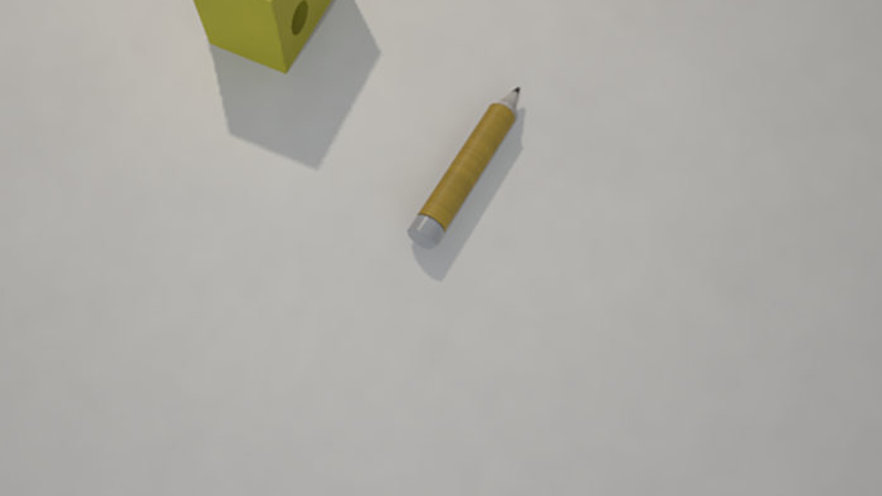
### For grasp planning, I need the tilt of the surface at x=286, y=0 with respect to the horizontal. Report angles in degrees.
90

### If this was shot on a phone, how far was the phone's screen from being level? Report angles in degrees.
21

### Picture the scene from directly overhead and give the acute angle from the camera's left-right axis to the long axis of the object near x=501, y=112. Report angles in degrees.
60

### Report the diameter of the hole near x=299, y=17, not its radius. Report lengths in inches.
0.7

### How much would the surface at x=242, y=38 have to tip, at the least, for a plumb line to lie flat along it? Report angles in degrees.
0

